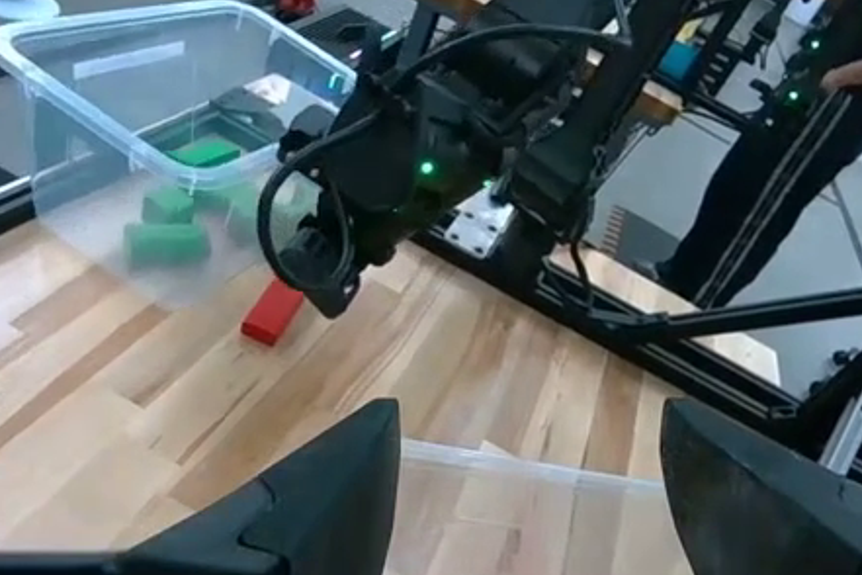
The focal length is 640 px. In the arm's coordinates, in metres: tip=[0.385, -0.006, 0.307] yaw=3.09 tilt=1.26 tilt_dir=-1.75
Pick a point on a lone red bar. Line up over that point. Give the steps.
Lone red bar: pixel (272, 315)
Spot straight below the gripper: below the picture
Error right in the picture: about -0.077 m
Error up in the picture: about 0.331 m
Picture right, in the arm's axes = (cos(yaw), sin(yaw)) = (cos(3.09), sin(3.09)) = (-0.999, 0.052)
Picture up, in the arm's axes = (-sin(yaw), cos(yaw)) = (-0.052, -0.999)
Move = error right * picture right + error up * picture up = -0.077 * (-0.999, 0.052) + 0.331 * (-0.052, -0.999) = (0.060, -0.335) m
Goal = tip + move = (0.385, -0.006) + (0.060, -0.335) = (0.445, -0.341) m
Length of the move = sqrt(0.060^2 + (-0.335)^2) = 0.340 m
Lined up before moving (within 0.02 m)? 0.340 >= 0.02, so no
